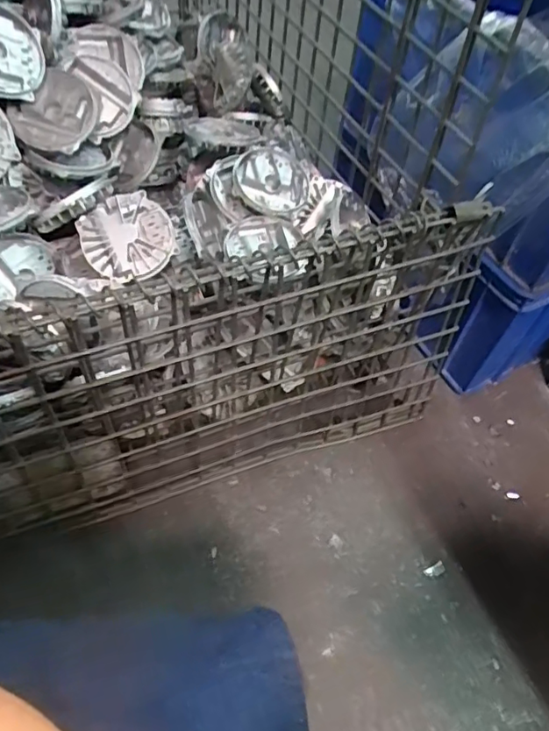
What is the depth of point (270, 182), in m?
0.744
